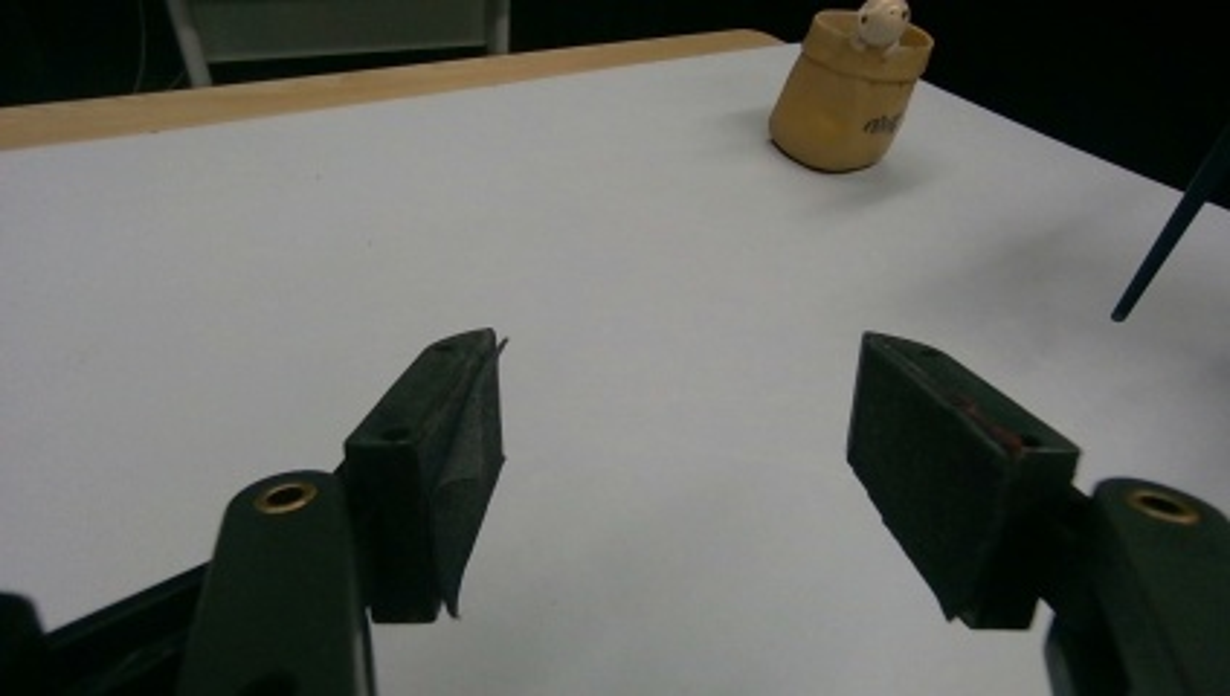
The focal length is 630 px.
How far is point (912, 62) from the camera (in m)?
0.371
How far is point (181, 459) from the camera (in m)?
0.193
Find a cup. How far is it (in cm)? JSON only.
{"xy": [848, 94], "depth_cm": 37.3}
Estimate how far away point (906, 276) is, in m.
0.331
